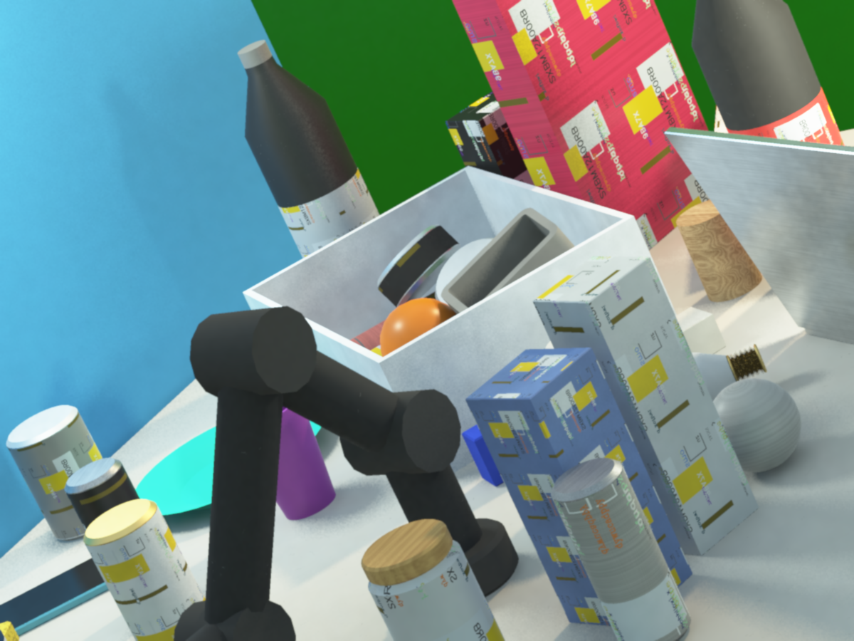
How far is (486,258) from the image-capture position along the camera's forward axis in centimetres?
246.5

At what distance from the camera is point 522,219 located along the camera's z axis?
2466 mm

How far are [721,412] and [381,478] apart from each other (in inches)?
17.23

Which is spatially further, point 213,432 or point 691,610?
point 213,432

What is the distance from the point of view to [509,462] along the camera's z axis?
1.975 m

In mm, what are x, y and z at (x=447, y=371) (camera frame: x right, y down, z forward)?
(17, 43, 2365)

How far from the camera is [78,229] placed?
281.6cm

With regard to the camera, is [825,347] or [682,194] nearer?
[825,347]

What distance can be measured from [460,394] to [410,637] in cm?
47.6

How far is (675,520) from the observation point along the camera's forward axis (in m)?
2.037

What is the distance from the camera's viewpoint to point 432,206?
2739 millimetres

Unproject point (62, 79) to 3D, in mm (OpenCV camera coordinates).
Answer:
(-370, -244, 2828)

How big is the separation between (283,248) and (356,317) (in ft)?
1.139

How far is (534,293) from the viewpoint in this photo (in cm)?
238.2

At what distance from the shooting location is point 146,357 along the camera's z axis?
2867 millimetres

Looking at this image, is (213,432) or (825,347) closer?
(825,347)

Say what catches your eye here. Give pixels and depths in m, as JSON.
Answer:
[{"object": "jar", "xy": [427, 586], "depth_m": 1.908}]

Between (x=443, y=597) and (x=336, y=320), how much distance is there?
83.6cm
